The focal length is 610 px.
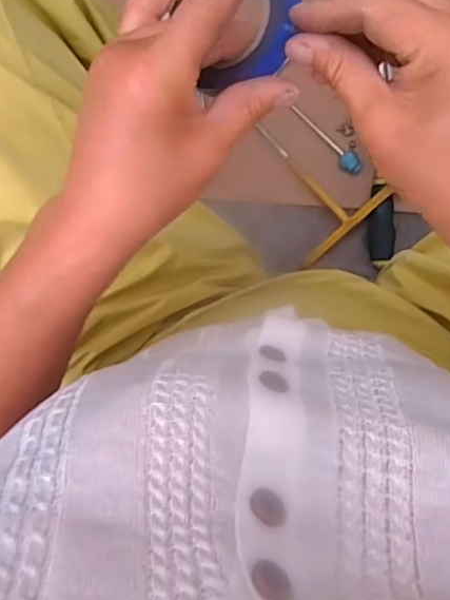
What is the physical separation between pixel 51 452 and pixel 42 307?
0.082 meters

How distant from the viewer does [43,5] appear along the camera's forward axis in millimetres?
422

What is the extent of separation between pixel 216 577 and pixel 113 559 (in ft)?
0.106

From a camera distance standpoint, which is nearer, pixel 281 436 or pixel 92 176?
pixel 281 436

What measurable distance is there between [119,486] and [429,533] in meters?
0.104

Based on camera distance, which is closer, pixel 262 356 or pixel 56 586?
pixel 56 586

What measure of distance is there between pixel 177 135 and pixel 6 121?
0.194 meters

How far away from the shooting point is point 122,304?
45.5cm

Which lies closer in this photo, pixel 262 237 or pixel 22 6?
pixel 22 6

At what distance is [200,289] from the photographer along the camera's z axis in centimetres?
46.6

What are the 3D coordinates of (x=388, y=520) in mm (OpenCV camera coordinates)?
(54, 72, 209)

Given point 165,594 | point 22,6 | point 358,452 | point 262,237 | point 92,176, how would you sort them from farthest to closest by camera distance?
point 262,237 > point 22,6 > point 92,176 > point 358,452 > point 165,594

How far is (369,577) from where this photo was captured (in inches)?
7.54

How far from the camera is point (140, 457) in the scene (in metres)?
0.223

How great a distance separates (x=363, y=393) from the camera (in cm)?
25.2

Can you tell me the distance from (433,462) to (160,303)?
0.274m

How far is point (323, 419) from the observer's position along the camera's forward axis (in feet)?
0.768

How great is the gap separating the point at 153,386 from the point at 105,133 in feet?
0.355

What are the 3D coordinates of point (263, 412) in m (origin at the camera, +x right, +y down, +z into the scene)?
(0.015, 0.042, 0.234)

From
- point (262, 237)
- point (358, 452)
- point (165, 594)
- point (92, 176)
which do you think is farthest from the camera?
point (262, 237)

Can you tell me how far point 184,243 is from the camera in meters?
0.448

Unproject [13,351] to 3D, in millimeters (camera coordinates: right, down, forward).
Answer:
(-102, 24, 299)

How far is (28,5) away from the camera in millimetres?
414
